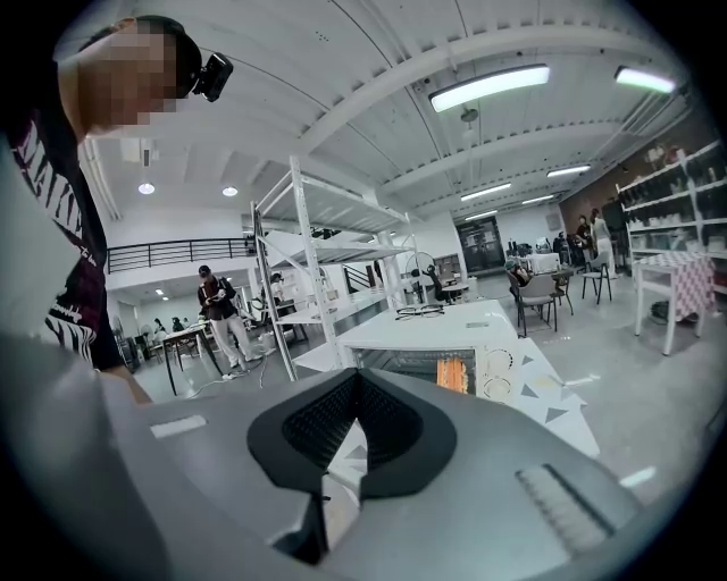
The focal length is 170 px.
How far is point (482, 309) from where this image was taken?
1.319 feet

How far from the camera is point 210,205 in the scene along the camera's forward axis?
4.626 metres

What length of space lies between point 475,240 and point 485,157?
270.4 cm

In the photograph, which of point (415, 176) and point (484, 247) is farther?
point (484, 247)

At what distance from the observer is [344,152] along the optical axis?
202.0 centimetres

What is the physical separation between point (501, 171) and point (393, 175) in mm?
2653

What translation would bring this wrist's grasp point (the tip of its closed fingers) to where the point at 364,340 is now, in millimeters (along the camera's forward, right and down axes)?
(325, 10, 97)

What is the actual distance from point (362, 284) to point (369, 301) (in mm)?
4746

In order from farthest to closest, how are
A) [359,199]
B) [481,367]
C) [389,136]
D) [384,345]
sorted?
1. [389,136]
2. [359,199]
3. [384,345]
4. [481,367]

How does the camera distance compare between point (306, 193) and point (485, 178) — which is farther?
point (485, 178)

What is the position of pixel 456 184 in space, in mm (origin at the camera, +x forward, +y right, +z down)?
(3494, 2241, -2391)

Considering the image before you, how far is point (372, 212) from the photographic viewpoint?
1.722m

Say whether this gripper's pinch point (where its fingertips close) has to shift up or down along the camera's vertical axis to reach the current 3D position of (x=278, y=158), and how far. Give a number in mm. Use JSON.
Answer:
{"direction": "up", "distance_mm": 1432}

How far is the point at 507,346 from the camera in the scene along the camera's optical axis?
24.7 cm

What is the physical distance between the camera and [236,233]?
18.658ft

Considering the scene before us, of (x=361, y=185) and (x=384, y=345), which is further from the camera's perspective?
(x=361, y=185)

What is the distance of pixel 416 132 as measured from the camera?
5.876ft

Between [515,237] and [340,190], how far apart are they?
5339 mm

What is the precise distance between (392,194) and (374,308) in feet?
9.291

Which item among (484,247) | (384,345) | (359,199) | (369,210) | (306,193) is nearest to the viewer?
(384,345)

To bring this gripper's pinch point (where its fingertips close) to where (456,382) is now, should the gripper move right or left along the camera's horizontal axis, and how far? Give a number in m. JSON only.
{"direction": "right", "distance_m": 0.230}

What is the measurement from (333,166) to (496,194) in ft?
15.023

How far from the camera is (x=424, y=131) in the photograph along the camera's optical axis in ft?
5.819

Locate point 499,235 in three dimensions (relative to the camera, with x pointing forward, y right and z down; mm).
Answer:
(4152, 3993, -1411)

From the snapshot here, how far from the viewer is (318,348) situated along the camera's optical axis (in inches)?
56.67

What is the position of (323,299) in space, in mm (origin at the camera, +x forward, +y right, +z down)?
(882, -209, 81)

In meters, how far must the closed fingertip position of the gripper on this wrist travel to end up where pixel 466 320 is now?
0.365
